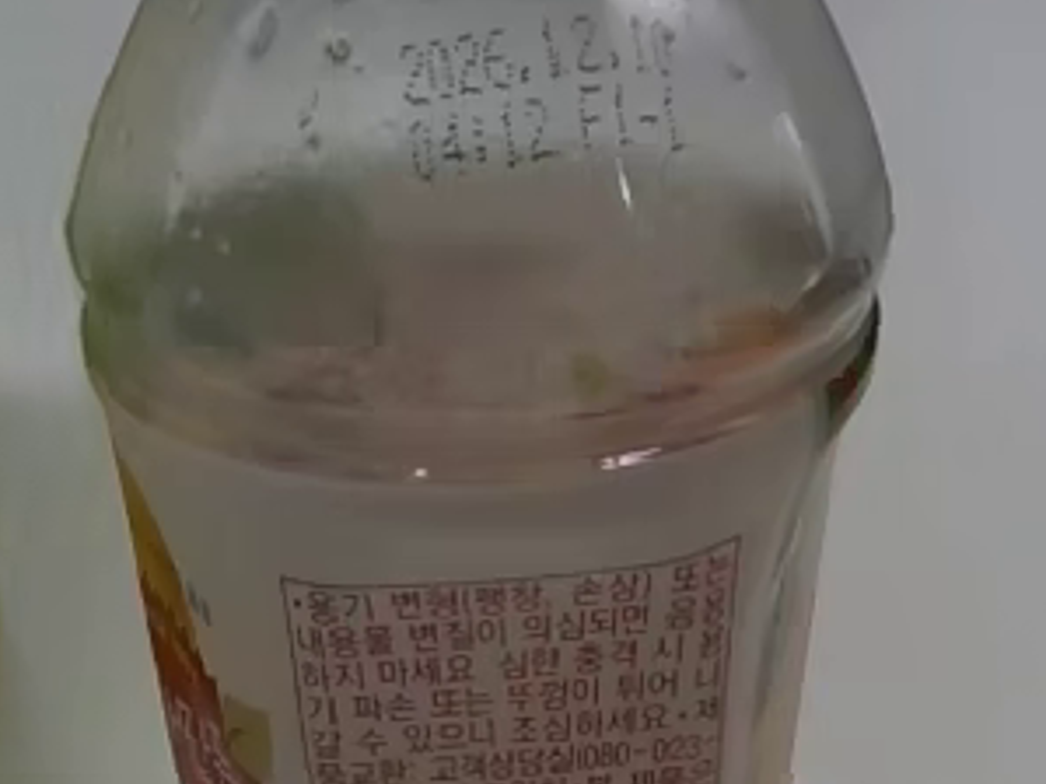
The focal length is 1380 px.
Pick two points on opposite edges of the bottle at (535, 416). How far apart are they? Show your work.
True size ≈ 5.6 cm
Opposite edges: (110, 416), (841, 416)
Size in the image = 841 - 110 = 731 px
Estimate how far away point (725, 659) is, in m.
0.111
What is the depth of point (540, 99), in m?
0.088
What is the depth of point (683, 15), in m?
0.090
